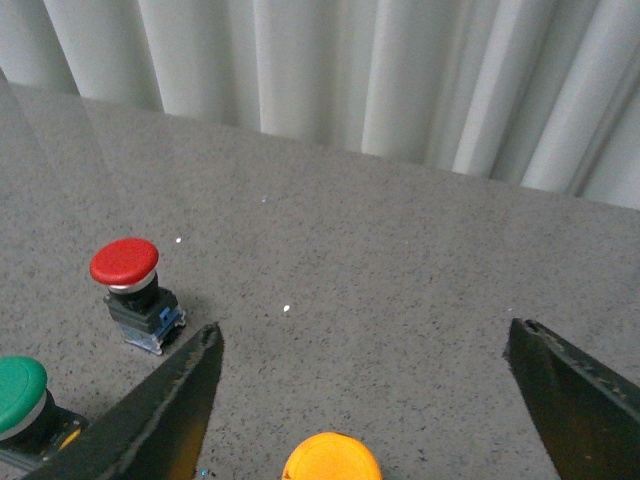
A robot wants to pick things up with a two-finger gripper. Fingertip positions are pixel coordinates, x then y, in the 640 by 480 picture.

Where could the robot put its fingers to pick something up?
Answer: [[85, 309], [182, 272]]

